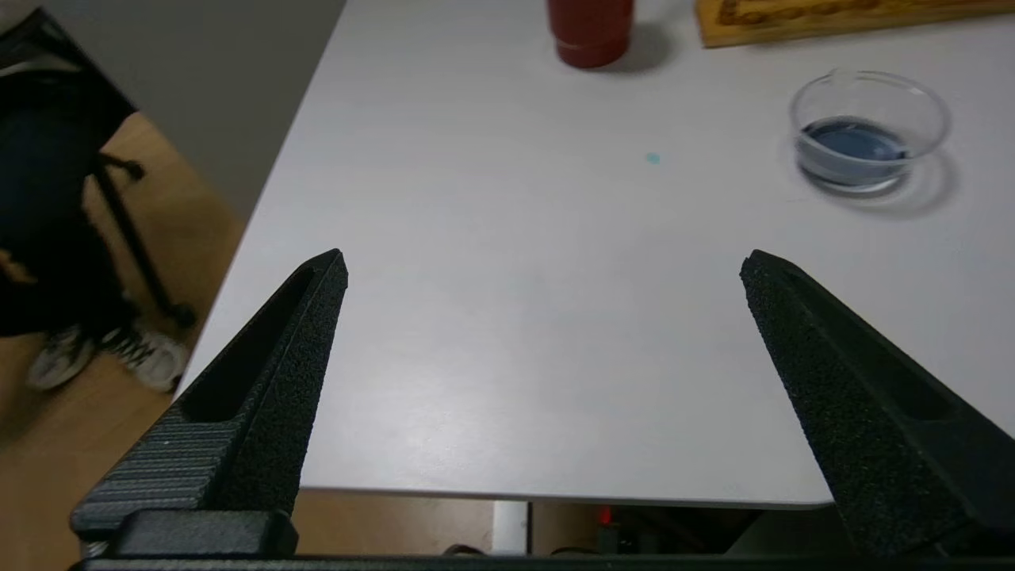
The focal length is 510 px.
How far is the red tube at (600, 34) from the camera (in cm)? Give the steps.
Physical size ~ 6.7 cm
Edges: (553, 34), (630, 34)
Apparent size = 630 - 553 = 77 px
Distance from the camera = focal length * physical size / apparent size = 510 * 6.7 / 77 = 44.4 cm
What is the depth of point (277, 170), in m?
0.46
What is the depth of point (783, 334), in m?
0.11
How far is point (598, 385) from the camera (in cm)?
30.4
